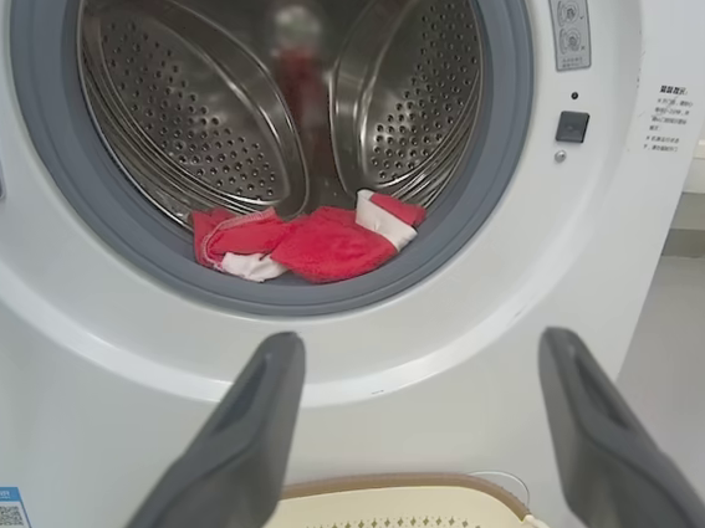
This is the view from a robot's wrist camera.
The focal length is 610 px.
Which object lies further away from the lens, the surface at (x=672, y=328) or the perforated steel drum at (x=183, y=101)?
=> The surface at (x=672, y=328) sits farther back.
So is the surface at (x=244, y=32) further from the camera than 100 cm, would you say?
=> No
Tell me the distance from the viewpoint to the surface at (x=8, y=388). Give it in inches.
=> Looks like 18.3 in.
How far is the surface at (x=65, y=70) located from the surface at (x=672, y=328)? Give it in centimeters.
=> Straight line: 100.0 cm.
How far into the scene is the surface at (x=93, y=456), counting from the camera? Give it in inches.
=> It's 19.9 in away.
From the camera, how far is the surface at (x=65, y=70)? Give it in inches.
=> That's 15.1 in.
